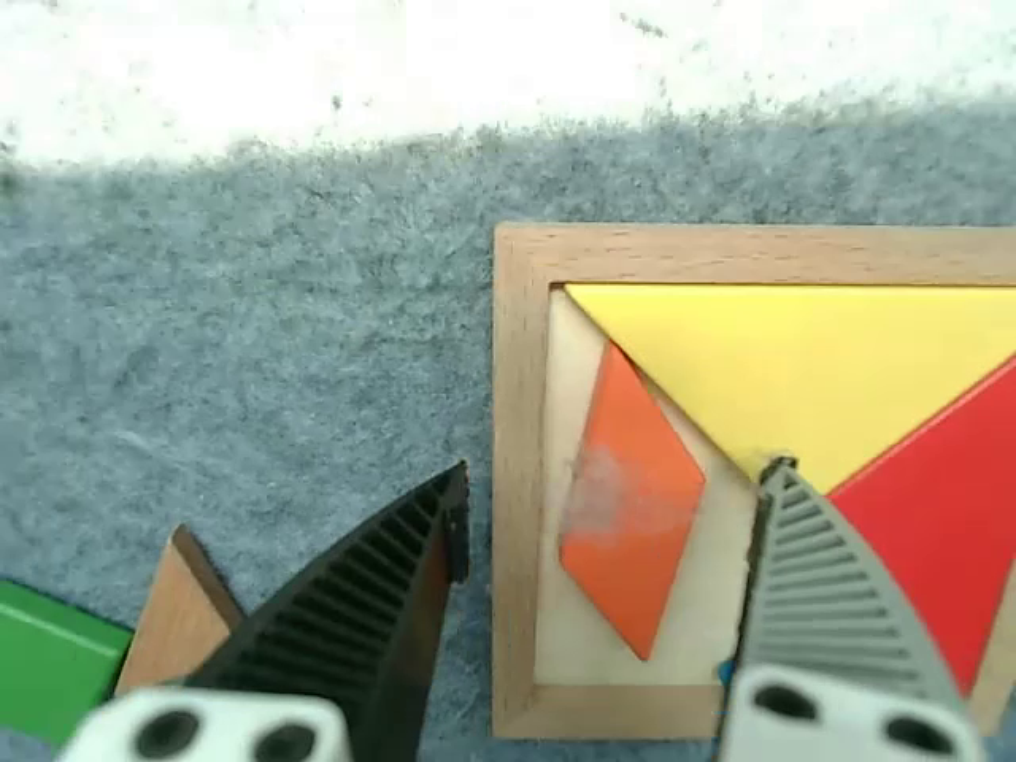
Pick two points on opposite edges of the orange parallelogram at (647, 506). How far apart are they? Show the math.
Actual size ~ 2.5 cm
Opposite edges: (572, 488), (692, 518)
Size in pixels = sqrt((692 - 572)**2 + (518 - 488)**2) = 124 px
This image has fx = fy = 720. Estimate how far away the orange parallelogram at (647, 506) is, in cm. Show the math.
Distance from the camera = focal length * actual size / size in pixels = 720 * 2.5 / 124 = 14.5 cm
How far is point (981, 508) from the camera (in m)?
0.15
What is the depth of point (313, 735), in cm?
7.2
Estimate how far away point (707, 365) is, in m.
0.14
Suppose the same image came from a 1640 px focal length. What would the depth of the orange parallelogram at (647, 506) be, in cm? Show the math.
Distance from the camera = focal length * actual size / size in pixels = 1640 * 2.5 / 124 = 33.1 cm
